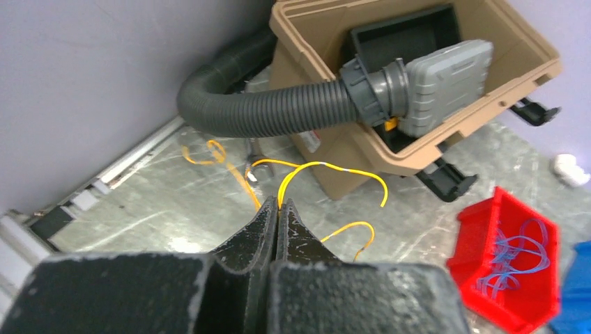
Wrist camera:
closest to cam between point (539, 154) and point (148, 59)?
point (148, 59)
Now determine: point (542, 176) or point (208, 140), which is farther from the camera?
point (542, 176)
Let me know whether point (329, 176) is farther from the camera than 260 mm.
yes
At what distance from the camera does point (525, 29) appear? I need it in millimetres.
509 mm
Distance of point (327, 73) from the lens? I need it in millimetres.
313 mm
